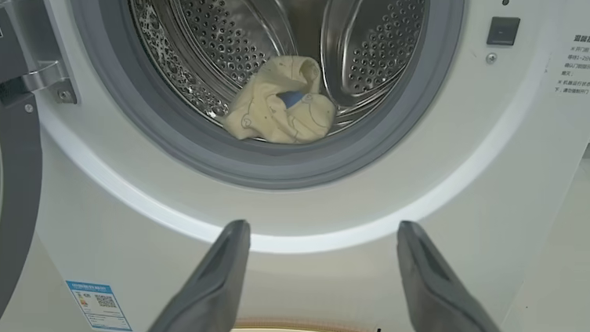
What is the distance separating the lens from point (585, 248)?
2.387ft

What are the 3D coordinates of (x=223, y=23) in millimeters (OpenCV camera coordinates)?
(-109, -218, 599)

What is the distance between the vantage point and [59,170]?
0.416 meters

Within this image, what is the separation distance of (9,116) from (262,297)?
32.5 centimetres

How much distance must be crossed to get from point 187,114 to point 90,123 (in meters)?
0.094

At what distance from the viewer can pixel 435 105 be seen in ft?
1.106

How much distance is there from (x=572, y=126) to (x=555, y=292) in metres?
0.476

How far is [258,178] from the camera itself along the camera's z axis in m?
0.410

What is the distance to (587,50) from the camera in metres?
0.275

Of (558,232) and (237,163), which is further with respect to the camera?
(558,232)

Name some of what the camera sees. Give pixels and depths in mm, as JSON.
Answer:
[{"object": "garment", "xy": [280, 111], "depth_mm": 443}]

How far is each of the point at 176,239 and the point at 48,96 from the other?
194 mm

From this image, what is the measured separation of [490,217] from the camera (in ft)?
1.210

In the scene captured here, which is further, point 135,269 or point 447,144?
point 135,269

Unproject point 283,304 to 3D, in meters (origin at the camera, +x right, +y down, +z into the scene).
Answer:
(-0.015, 0.178, 0.489)

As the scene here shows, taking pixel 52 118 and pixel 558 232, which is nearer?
pixel 52 118

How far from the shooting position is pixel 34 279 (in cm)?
72.2

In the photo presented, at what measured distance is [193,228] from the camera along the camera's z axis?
446 millimetres
